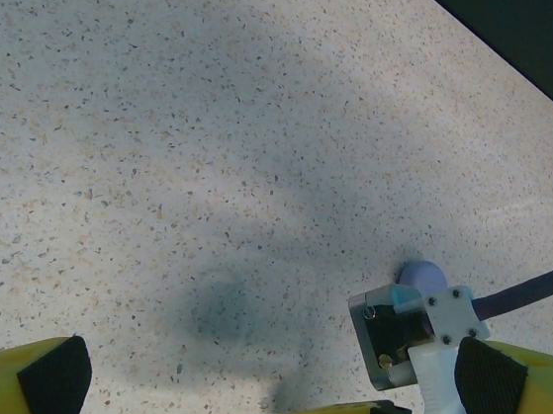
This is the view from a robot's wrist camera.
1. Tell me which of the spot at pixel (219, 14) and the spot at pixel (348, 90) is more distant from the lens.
the spot at pixel (348, 90)
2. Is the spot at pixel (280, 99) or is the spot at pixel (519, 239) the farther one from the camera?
the spot at pixel (519, 239)
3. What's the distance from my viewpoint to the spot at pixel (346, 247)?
30.5 cm
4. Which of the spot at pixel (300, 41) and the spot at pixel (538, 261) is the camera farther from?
the spot at pixel (538, 261)
